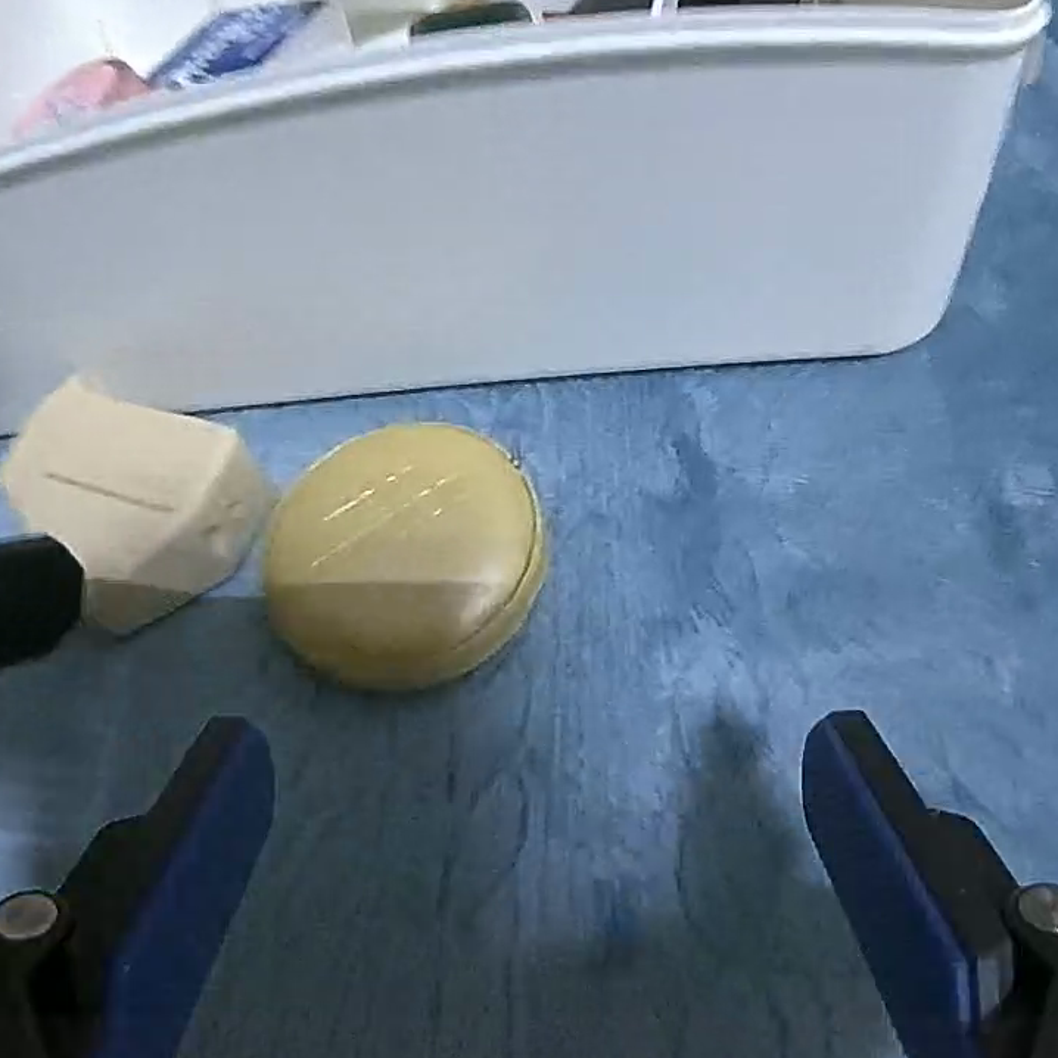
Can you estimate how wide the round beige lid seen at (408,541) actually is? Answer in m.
About 0.051 m.
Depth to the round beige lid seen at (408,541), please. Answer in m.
About 0.157 m.
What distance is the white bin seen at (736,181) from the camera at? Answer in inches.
About 5.7 in.
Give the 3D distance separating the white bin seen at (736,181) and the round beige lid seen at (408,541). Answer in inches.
About 3.3 in.
